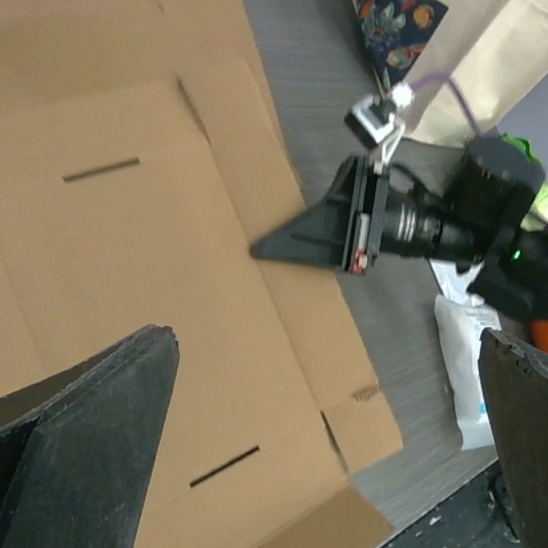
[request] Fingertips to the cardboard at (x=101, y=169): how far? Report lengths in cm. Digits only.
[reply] 36.5
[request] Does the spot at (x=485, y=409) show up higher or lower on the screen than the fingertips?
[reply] lower
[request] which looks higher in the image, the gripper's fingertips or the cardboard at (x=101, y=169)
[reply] the cardboard at (x=101, y=169)
